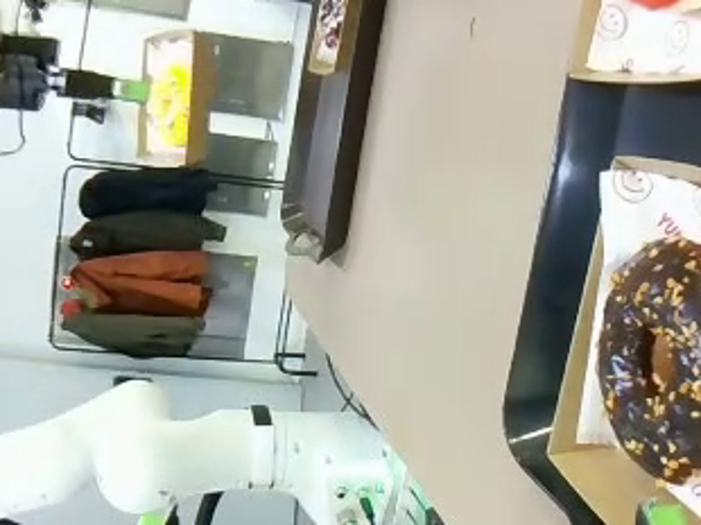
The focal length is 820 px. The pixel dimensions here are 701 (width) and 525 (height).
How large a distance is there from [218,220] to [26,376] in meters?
1.357

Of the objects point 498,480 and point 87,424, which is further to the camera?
point 87,424

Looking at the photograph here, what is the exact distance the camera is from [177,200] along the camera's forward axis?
4.093m

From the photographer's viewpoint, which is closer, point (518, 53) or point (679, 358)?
point (679, 358)

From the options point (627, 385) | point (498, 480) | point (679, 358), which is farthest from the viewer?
point (498, 480)

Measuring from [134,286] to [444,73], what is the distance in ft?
11.795

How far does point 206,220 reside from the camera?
4.128 meters

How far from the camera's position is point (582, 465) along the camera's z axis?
35.1 centimetres

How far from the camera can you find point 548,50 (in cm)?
49.3

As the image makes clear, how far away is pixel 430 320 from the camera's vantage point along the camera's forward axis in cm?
63.9

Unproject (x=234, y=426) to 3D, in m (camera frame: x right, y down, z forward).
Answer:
(-0.152, 0.212, 1.041)

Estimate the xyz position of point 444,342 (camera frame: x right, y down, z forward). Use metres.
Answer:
(0.070, 0.060, 0.608)

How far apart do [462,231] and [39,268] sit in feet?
12.723

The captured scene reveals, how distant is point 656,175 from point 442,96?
36.6 centimetres

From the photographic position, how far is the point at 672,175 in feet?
1.014

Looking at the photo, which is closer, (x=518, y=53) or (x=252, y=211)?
(x=518, y=53)

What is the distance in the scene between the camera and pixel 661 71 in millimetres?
345

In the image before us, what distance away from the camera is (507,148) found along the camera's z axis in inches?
21.09

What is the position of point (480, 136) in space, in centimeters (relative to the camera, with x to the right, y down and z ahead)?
(9.3, -9.1, 58.1)

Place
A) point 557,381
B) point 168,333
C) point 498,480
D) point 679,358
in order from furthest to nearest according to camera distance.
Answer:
point 168,333
point 498,480
point 557,381
point 679,358

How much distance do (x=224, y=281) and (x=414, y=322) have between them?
3.793 metres

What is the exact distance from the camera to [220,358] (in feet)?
14.721

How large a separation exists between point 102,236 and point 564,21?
147.66 inches
